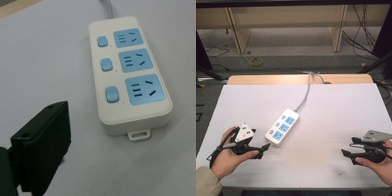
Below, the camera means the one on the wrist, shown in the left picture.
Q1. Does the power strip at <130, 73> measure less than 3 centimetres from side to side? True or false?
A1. False.

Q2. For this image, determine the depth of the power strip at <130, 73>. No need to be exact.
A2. I'd say 19 centimetres.

